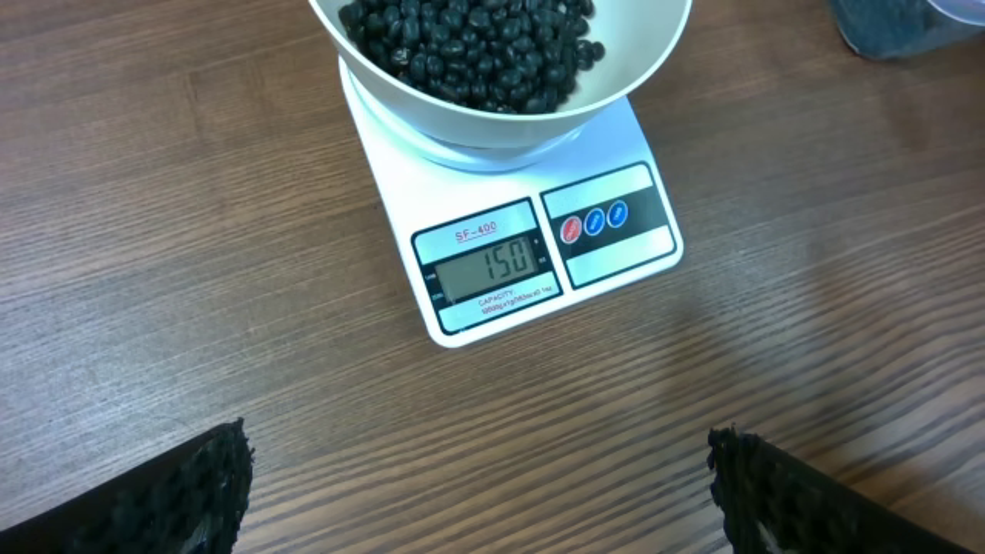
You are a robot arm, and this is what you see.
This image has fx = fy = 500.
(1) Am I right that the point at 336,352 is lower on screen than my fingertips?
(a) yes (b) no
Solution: b
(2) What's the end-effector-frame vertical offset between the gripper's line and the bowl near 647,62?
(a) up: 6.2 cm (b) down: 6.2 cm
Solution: a
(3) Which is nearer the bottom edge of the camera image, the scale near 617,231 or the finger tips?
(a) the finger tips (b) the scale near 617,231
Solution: a
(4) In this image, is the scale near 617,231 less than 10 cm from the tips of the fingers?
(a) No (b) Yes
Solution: a
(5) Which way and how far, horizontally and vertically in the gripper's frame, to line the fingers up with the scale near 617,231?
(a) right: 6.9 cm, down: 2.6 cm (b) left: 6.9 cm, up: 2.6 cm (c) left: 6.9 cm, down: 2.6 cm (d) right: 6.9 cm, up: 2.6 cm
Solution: a
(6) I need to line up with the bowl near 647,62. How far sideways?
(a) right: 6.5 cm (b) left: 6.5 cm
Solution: a
